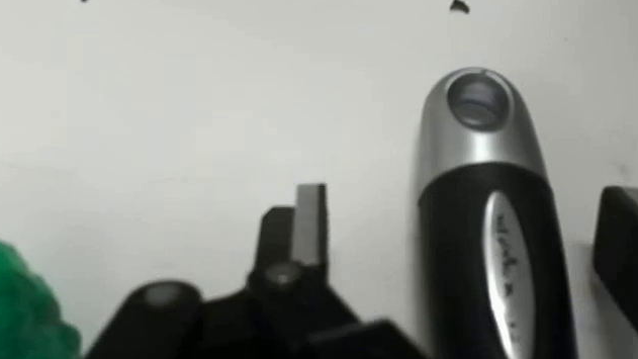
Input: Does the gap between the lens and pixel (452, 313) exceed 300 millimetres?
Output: no
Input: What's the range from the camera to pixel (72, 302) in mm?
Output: 172 millimetres
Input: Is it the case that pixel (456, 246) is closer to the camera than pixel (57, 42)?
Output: yes
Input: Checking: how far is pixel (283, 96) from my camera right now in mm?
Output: 191 millimetres
